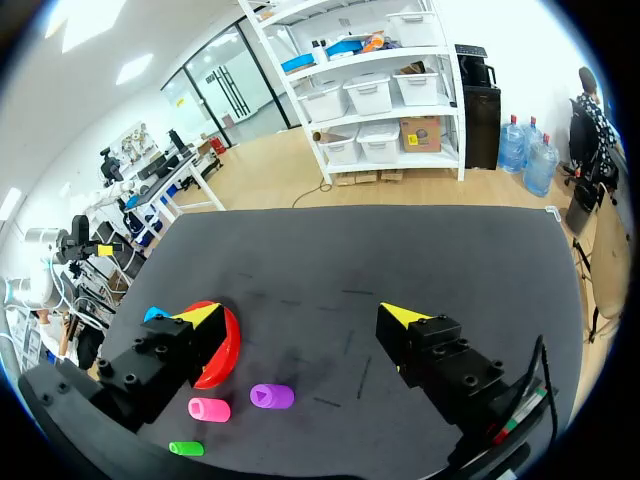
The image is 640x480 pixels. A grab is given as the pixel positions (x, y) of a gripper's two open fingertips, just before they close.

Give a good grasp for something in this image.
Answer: [[274, 377], [274, 415]]

